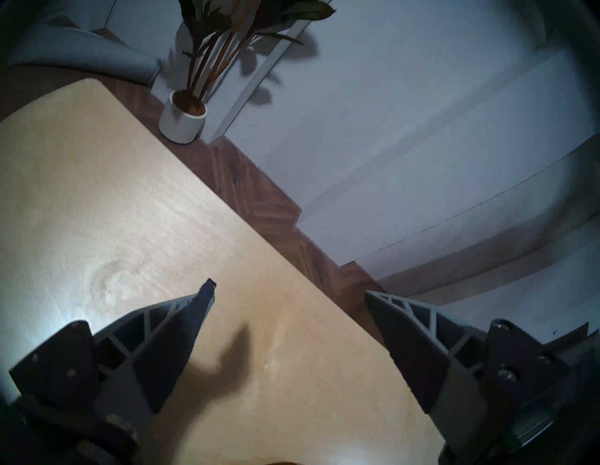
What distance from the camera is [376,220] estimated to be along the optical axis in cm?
142.5

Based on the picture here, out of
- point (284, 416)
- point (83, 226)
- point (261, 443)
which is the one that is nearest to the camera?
point (83, 226)

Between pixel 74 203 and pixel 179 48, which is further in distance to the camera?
pixel 179 48

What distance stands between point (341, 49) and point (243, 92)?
1.838 ft

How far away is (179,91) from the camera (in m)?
1.12

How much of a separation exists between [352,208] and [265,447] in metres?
1.32

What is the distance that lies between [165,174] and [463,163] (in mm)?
1299

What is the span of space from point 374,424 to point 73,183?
576mm

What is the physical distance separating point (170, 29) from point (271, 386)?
73.10 inches

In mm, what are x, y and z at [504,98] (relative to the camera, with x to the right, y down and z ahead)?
(936, -588, 790)

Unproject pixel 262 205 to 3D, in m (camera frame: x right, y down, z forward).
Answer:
(-0.213, -0.165, 1.502)

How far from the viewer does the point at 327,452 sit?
0.27m

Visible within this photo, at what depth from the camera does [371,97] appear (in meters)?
1.16

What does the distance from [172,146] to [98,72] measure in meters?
0.64

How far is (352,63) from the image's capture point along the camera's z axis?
107.7 centimetres

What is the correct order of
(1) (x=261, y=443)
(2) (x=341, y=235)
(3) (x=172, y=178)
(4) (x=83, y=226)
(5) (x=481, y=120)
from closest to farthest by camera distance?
(4) (x=83, y=226) → (1) (x=261, y=443) → (3) (x=172, y=178) → (5) (x=481, y=120) → (2) (x=341, y=235)

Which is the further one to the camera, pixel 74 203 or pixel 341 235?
pixel 341 235

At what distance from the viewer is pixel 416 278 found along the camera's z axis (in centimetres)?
189.5

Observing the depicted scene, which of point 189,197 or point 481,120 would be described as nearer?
point 189,197

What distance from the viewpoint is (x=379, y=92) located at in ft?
3.69

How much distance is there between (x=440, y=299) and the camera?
5.806 ft

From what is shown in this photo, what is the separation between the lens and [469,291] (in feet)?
5.31

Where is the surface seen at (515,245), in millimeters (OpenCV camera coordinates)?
(1614, 111, 1399)
